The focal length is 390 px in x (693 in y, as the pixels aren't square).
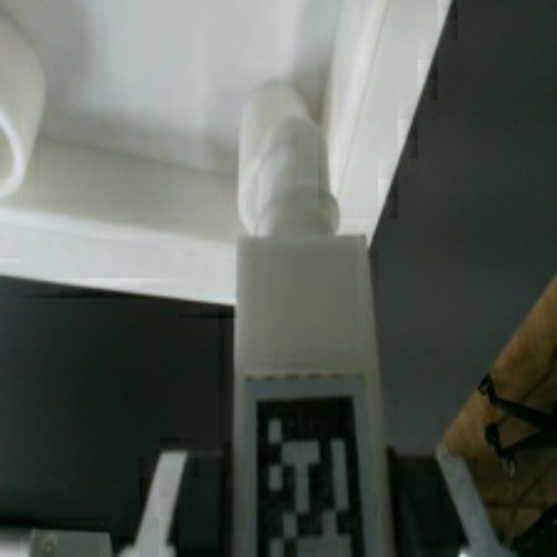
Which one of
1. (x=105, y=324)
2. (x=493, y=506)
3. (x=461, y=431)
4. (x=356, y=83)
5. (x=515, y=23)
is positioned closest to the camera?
(x=356, y=83)

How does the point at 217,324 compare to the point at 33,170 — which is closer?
the point at 33,170

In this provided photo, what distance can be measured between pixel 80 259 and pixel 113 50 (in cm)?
5.0

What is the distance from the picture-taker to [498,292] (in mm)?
249

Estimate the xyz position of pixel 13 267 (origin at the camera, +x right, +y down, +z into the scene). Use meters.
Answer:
(-0.113, -0.002, 0.166)

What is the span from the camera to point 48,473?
32.6 centimetres

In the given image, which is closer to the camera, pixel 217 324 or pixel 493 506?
pixel 217 324

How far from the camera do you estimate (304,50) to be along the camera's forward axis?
0.16 m

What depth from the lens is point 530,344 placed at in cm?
169.7

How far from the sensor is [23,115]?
0.14m

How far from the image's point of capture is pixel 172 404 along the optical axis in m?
0.29

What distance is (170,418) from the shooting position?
0.975 ft

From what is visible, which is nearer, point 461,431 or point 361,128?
point 361,128

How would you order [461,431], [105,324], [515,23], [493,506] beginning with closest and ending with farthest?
1. [515,23]
2. [105,324]
3. [461,431]
4. [493,506]

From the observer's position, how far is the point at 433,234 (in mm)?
222

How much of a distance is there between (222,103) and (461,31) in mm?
101

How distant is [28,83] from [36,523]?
1.046 ft

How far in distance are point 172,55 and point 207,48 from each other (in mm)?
14

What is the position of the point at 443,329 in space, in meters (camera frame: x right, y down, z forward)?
(0.108, 0.021, 0.264)

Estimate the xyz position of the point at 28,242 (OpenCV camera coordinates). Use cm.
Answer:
(-10.3, -0.7, 16.1)

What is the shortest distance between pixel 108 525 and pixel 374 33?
1.216ft

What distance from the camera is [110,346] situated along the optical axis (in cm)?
25.0

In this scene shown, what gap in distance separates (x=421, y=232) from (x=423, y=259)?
0.01 m
